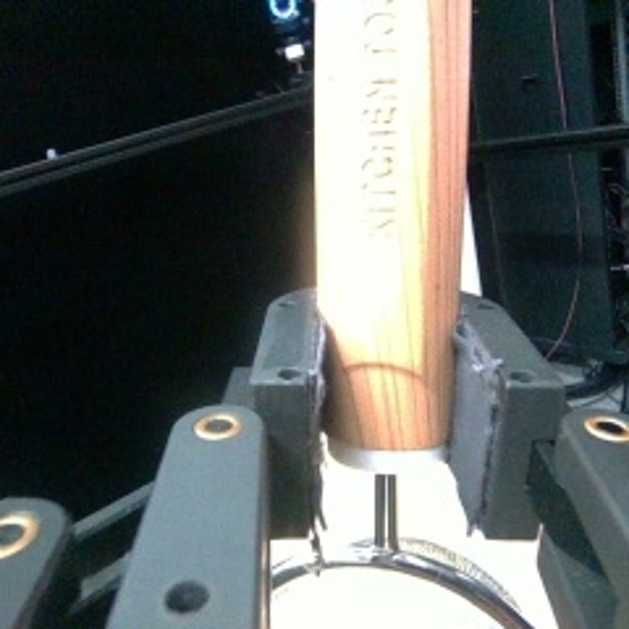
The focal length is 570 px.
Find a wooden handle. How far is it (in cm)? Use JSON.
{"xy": [391, 45], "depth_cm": 8.4}
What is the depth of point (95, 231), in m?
1.128
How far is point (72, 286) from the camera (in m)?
1.117
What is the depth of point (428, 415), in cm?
9.3
